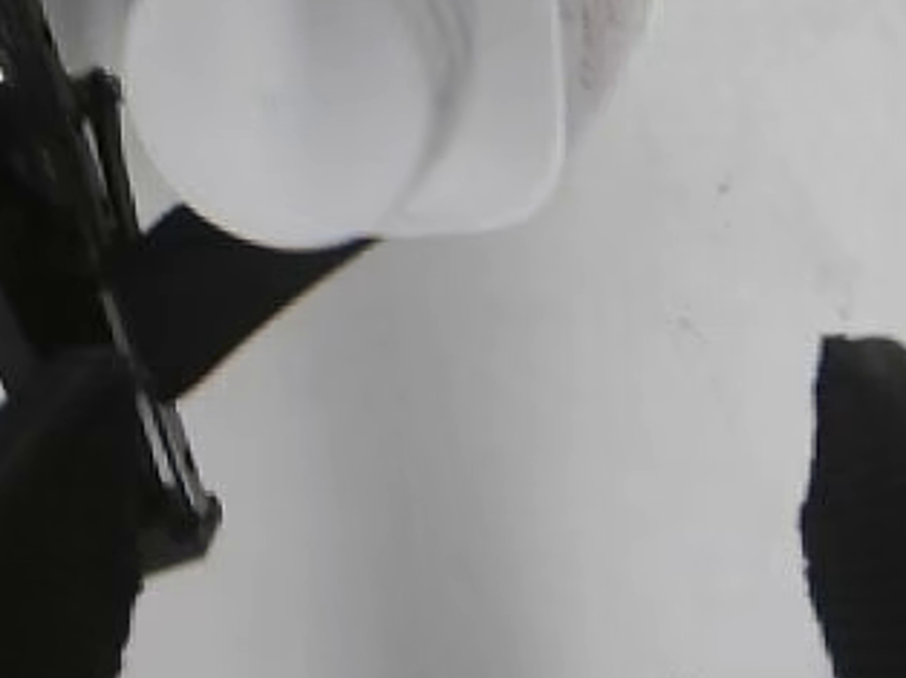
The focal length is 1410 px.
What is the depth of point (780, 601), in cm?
30.6
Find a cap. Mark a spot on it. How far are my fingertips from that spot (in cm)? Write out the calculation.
Where the fingertips would meet: pixel (474, 448), depth ≈ 12.1 cm
Cap: pixel (284, 90), depth ≈ 15.8 cm
Forward = object depth − fingertip depth = 15.8 − 12.1 = 3.7 cm
Right of the fingertips ≈ -2.2 cm
Down from the fingertips ≈ -3.2 cm
Total distance = √(forward² + right² + down²) = √(3.7² + (-2.2)² + (-3.2)²) = 5.4 cm
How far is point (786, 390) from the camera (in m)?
0.288
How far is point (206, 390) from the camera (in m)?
0.334
